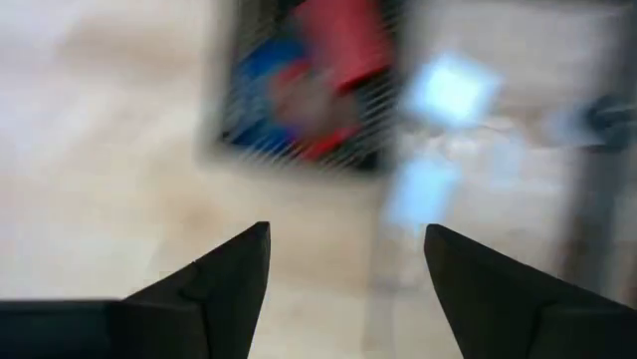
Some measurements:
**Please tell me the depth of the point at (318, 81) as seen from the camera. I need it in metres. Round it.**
0.22 metres

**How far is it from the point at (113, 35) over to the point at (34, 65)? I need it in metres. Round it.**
0.07 metres

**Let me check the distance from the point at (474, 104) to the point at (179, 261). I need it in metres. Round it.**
0.26 metres

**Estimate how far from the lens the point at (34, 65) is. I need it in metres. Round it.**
0.25 metres

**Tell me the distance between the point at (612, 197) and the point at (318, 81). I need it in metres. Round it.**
0.24 metres

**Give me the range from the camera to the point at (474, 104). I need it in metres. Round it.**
0.25 metres

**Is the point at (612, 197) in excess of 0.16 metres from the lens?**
yep

